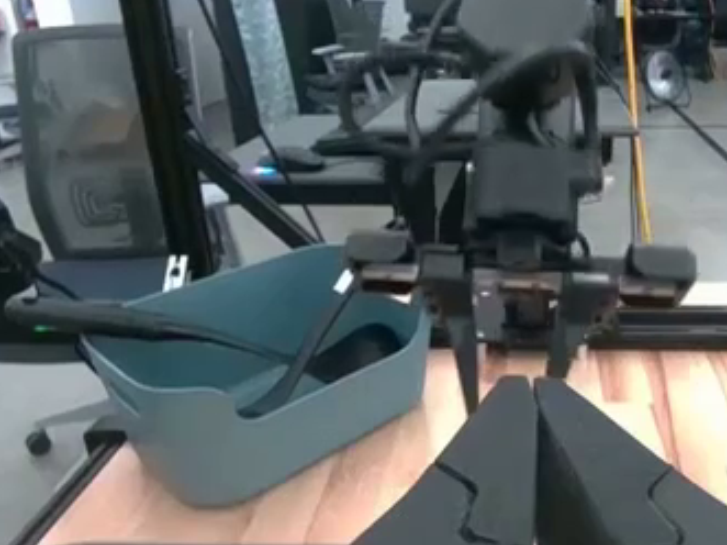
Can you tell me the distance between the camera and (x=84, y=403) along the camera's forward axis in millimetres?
2434

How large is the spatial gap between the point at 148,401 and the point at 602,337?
46.0 centimetres

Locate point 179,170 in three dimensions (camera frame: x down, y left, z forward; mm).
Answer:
(-103, 182, 758)

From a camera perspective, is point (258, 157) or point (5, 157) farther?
point (5, 157)

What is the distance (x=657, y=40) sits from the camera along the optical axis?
6114 mm

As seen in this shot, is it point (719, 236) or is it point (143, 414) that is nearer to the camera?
point (143, 414)

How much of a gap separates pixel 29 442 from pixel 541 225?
2152 millimetres

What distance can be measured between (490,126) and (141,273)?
174.4cm

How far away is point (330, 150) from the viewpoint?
1.342 meters

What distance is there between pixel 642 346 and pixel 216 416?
0.451 meters

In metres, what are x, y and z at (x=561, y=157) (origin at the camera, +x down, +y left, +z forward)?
(-0.057, -0.097, 0.339)

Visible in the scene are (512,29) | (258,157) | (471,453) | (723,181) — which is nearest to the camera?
(471,453)

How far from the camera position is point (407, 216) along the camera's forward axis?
127.4cm

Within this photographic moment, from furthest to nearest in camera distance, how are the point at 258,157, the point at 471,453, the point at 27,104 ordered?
1. the point at 27,104
2. the point at 258,157
3. the point at 471,453

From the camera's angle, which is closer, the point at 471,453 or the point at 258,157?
the point at 471,453

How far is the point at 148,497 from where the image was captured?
592 mm

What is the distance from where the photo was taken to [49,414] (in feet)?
7.873

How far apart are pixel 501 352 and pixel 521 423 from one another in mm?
683

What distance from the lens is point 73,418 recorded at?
2225 mm

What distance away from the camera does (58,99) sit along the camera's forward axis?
6.579 ft

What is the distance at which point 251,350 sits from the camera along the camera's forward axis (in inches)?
25.56

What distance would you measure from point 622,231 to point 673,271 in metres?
3.394

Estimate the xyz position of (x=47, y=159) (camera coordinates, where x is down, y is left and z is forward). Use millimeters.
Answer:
(-302, 833, 2058)
